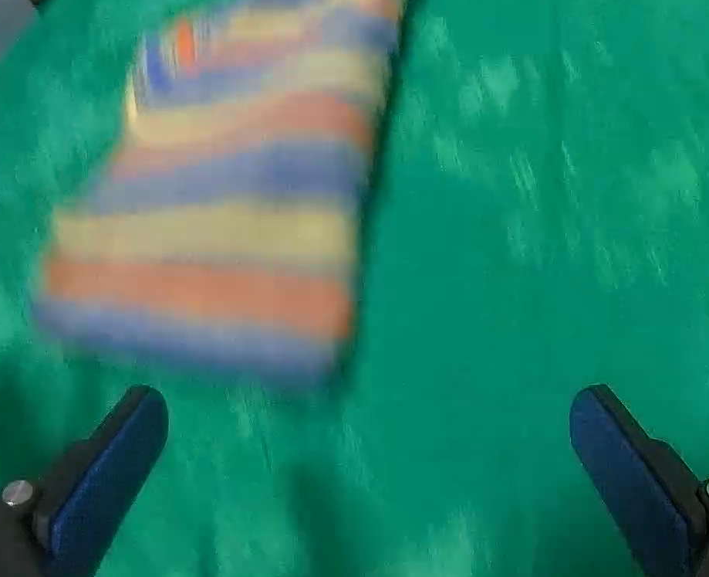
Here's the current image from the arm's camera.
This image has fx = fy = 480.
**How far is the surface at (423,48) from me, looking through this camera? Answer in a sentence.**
Seen from the camera, the surface at (423,48) lies at a depth of 0.213 m.

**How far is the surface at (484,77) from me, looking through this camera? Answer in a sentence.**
Seen from the camera, the surface at (484,77) lies at a depth of 0.192 m.

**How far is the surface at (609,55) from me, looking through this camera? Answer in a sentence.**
Seen from the camera, the surface at (609,55) lies at a depth of 0.172 m.

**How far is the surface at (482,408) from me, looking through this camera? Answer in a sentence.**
Seen from the camera, the surface at (482,408) lies at a depth of 0.144 m.

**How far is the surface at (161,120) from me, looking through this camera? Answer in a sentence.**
Seen from the camera, the surface at (161,120) lies at a depth of 0.254 m.

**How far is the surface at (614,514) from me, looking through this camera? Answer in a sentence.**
Seen from the camera, the surface at (614,514) lies at a depth of 0.079 m.

